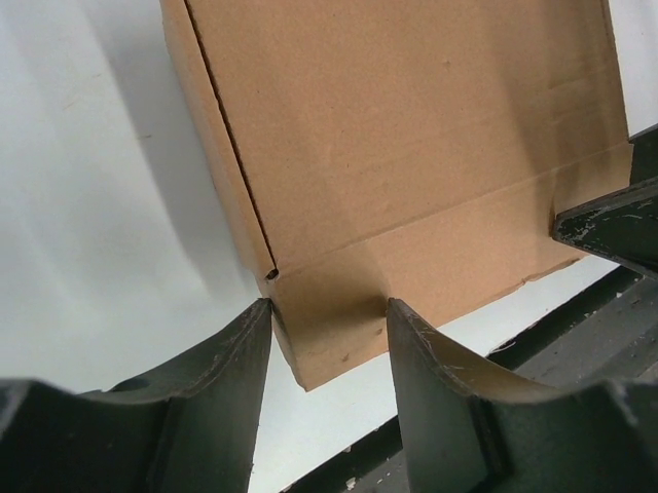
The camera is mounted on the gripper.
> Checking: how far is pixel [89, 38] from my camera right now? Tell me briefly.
Pixel [89, 38] sits 14.9 cm from the camera.
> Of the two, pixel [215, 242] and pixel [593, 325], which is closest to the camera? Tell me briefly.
Between pixel [593, 325] and pixel [215, 242], the nearer to the camera turns out to be pixel [215, 242].
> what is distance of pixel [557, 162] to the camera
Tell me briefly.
In this image, the depth of pixel [557, 162] is roughly 17.3 cm.
